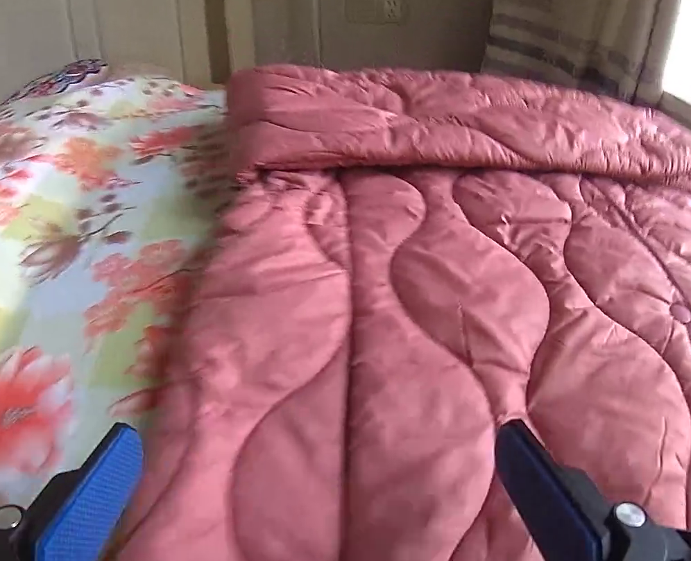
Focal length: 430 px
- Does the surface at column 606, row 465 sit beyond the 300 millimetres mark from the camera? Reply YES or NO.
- NO
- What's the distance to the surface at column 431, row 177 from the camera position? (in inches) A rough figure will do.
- 10 inches
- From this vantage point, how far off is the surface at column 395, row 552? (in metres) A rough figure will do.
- 0.10 metres
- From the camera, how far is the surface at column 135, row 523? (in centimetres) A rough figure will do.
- 10 centimetres
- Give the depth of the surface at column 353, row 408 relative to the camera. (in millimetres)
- 135 millimetres
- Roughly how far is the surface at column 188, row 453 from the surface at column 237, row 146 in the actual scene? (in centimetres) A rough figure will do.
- 20 centimetres
